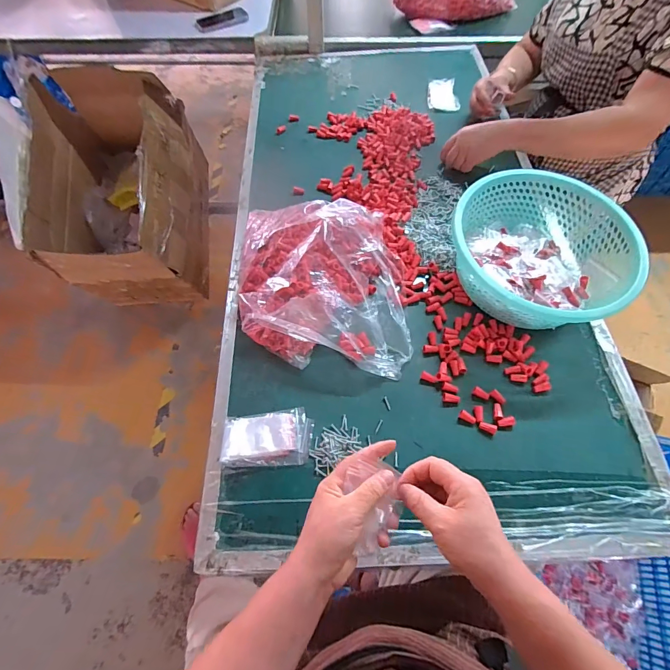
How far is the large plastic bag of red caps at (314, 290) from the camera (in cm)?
60.5
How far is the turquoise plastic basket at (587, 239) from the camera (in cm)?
60.5
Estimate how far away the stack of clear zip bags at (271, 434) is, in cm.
52.3
